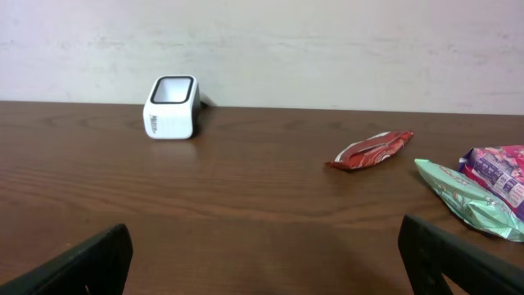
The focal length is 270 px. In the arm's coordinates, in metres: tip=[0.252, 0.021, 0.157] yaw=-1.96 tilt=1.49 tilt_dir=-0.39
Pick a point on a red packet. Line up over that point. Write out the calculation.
Red packet: at (366, 152)
Where the gripper would land: below the image
Error right in the image ~ 0.158 m
Error up in the image ~ 0.283 m
Image right, in the arm's axes = (cos(yaw), sin(yaw)) = (cos(-1.96), sin(-1.96)) = (-0.379, -0.925)
Image up, in the arm's axes = (-sin(yaw), cos(yaw)) = (0.925, -0.379)
Move = error right * image right + error up * image up = 0.158 * (-0.379, -0.925) + 0.283 * (0.925, -0.379) = (0.202, -0.253) m
Target = tip + move = (0.252, 0.021) + (0.202, -0.253) = (0.454, -0.232) m
Distance to move = sqrt(0.202**2 + (-0.253)**2) = 0.324 m
Lined up already (within 0.02 m)? 0.324 >= 0.02, so no
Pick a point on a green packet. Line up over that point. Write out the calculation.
Green packet: at (483, 210)
Where the gripper would land: below the image
Error right in the image ~ 0.228 m
Error up in the image ~ 0.140 m
Image right, in the arm's axes = (cos(yaw), sin(yaw)) = (cos(-1.96), sin(-1.96)) = (-0.379, -0.925)
Image up, in the arm's axes = (-sin(yaw), cos(yaw)) = (0.925, -0.379)
Move = error right * image right + error up * image up = 0.228 * (-0.379, -0.925) + 0.140 * (0.925, -0.379) = (0.043, -0.264) m
Target = tip + move = (0.252, 0.021) + (0.043, -0.264) = (0.295, -0.243) m
Distance to move = sqrt(0.043**2 + (-0.264)**2) = 0.267 m
Lined up already (within 0.02 m)? 0.267 >= 0.02, so no
